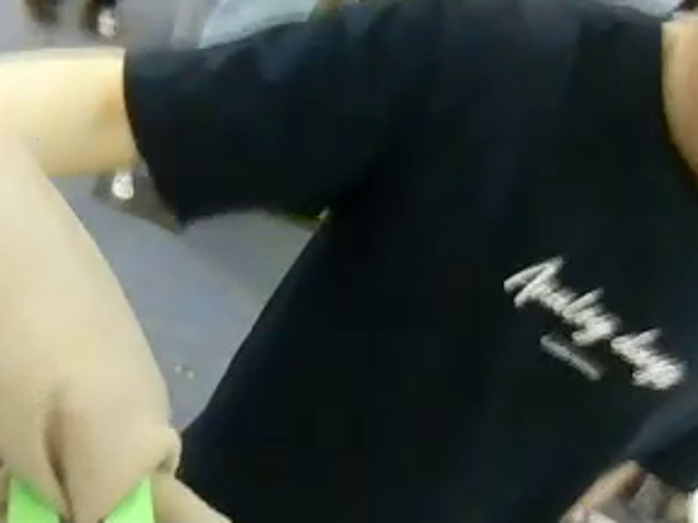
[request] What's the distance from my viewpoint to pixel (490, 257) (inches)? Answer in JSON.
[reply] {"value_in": 21.3}
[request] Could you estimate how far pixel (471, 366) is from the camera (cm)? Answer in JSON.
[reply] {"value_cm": 56.9}
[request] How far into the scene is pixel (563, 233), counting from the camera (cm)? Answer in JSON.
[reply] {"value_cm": 52.7}
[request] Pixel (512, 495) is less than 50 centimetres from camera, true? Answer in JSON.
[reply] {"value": false}
